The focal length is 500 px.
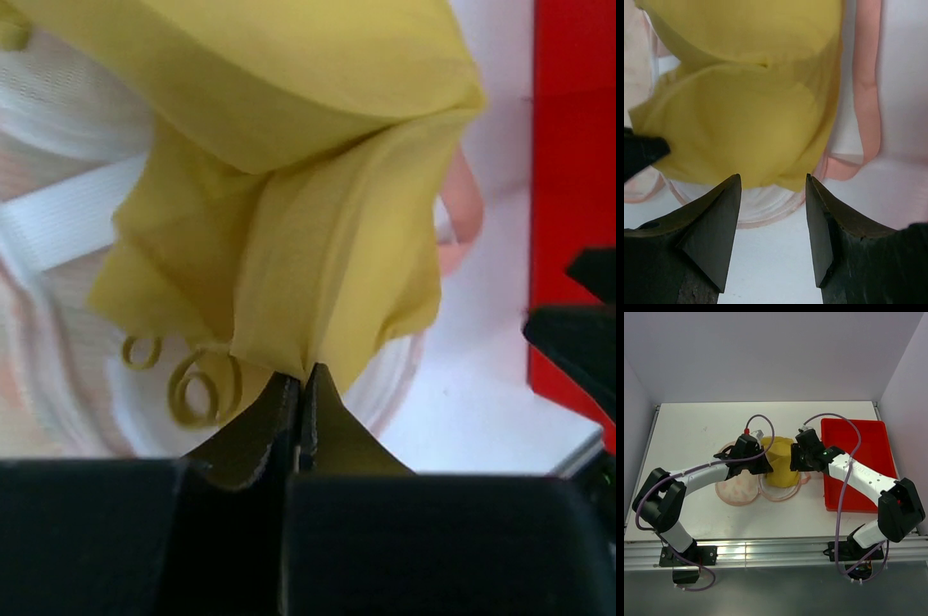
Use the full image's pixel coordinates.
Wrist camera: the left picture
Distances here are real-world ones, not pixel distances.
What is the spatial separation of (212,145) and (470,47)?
0.188 meters

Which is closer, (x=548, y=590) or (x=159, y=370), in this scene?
(x=548, y=590)

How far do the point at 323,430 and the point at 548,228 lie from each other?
27.4cm

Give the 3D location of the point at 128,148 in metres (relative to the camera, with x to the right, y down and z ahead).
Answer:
(-0.056, -0.050, 0.159)

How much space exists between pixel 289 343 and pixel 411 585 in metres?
0.102

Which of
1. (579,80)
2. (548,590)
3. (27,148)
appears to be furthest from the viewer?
(579,80)

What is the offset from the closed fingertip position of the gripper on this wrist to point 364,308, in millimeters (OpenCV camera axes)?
(18, -18, 13)

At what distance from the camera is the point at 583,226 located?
0.284 meters

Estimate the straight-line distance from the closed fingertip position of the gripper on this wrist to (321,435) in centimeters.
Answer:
6.0

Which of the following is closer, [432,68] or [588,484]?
[432,68]

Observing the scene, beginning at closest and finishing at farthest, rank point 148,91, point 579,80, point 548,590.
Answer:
point 548,590 → point 148,91 → point 579,80

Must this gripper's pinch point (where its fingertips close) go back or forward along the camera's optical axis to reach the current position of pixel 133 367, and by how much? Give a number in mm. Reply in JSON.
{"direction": "forward", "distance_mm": 30}

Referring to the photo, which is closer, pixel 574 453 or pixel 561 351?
pixel 561 351

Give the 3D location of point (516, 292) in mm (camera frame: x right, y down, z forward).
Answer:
(139, -11, 330)

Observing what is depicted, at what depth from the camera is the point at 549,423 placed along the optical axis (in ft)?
1.290

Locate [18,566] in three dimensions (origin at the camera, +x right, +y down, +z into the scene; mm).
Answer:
(-17, 16, 30)

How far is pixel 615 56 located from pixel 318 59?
0.649ft

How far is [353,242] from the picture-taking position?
14.2 centimetres

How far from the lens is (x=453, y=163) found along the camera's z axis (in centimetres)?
27.0

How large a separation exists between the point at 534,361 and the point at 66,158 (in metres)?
0.313

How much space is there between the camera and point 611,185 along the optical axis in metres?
0.260

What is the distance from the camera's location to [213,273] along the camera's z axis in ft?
0.560

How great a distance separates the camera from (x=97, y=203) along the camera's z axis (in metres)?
0.158

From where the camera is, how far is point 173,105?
13.1 centimetres

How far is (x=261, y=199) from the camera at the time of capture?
6.24 inches

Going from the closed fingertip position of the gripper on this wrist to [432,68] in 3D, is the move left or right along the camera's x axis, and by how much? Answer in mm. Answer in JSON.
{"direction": "right", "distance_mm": 39}

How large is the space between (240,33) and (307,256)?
56 mm
